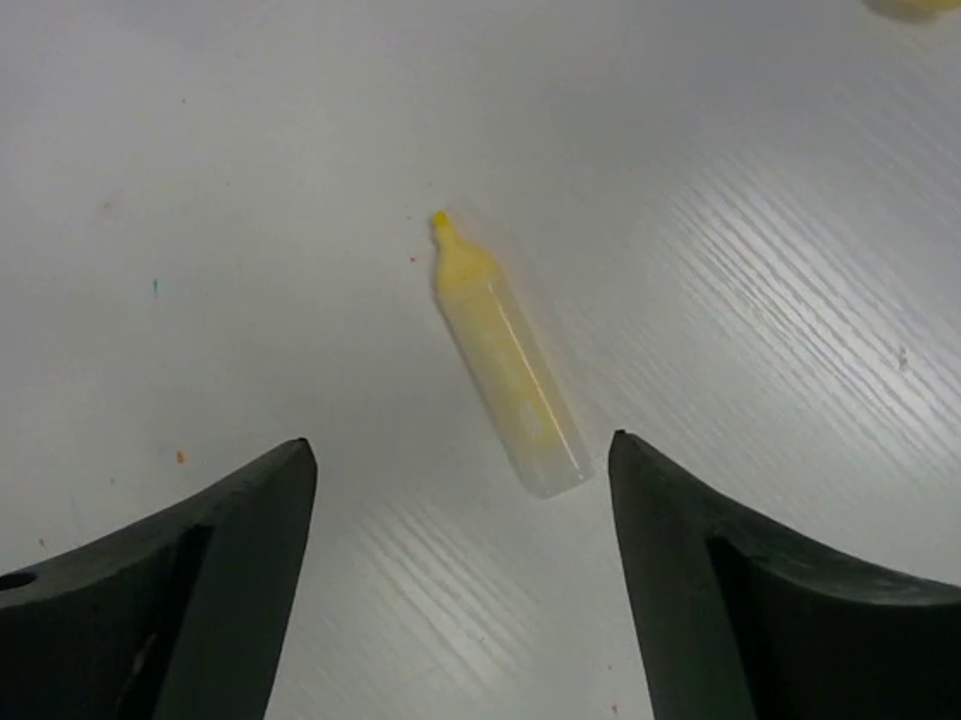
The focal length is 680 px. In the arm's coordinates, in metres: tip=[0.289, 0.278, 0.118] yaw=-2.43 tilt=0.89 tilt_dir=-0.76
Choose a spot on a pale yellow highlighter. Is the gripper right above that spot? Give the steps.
Pale yellow highlighter: at (533, 418)
Spot straight below the gripper: (504, 421)
Offset right in the picture: about 0.011 m
Offset up in the picture: about 0.001 m
Picture right, in the arm's axes = (cos(yaw), sin(yaw)) = (cos(-2.43), sin(-2.43)) = (-0.757, -0.653)
Picture up, in the arm's axes = (-sin(yaw), cos(yaw)) = (0.653, -0.757)
Move = offset right * picture right + offset up * picture up = 0.011 * (-0.757, -0.653) + 0.001 * (0.653, -0.757) = (-0.008, -0.008) m
New position = tip + move = (0.289, 0.278) + (-0.008, -0.008) = (0.281, 0.270) m
Length of the move = sqrt((-0.008)^2 + (-0.008)^2) = 0.011 m
Lined up (within 0.02 m)? 0.011 < 0.02, so yes
